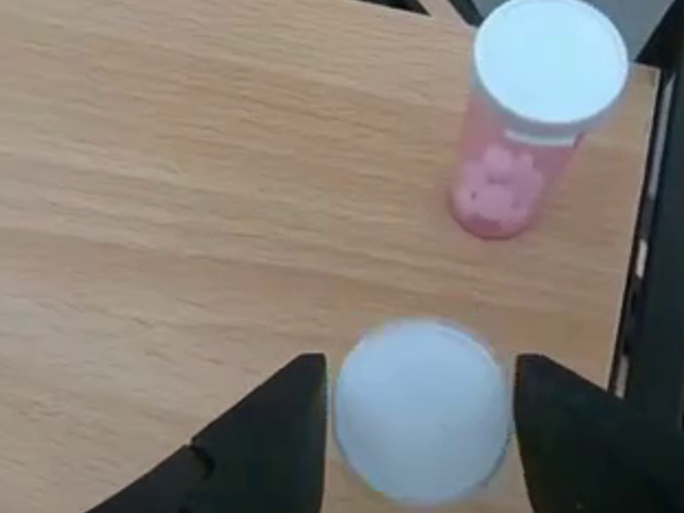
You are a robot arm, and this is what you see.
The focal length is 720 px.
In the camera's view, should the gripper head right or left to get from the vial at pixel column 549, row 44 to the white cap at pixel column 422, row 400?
left

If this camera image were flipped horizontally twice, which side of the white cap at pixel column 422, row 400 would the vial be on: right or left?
right

